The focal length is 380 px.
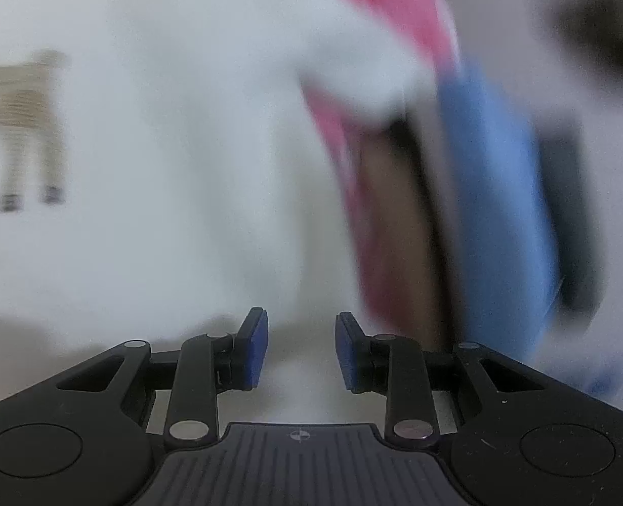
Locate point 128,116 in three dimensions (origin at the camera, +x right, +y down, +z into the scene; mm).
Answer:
(-99, -73, 176)

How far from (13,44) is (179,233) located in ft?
0.475

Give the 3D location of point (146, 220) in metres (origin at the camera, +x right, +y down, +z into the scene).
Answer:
(-0.085, -0.016, 0.181)

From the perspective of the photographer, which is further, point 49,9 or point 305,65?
point 305,65

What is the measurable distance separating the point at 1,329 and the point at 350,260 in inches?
9.48

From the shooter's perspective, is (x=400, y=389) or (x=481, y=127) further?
(x=481, y=127)

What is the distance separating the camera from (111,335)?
0.159 m

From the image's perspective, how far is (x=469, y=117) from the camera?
25.6 cm

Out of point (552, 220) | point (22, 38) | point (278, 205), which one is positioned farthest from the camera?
point (552, 220)

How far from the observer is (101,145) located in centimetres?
16.4

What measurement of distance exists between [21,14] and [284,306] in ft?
0.799

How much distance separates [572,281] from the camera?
0.420m

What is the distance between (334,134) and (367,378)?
237 millimetres

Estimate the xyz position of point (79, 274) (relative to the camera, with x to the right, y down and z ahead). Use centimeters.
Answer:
(-10.9, 1.2, 15.2)

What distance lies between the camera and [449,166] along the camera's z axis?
275 mm

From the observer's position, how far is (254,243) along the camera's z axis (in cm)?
23.0

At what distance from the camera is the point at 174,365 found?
92 mm

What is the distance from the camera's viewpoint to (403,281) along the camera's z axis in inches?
13.14

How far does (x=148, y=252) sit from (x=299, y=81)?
0.184 meters

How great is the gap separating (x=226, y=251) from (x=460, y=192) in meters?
0.180

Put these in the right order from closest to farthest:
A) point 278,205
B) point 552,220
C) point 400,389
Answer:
point 400,389 < point 278,205 < point 552,220

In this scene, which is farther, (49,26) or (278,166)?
(278,166)

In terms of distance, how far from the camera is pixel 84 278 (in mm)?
154
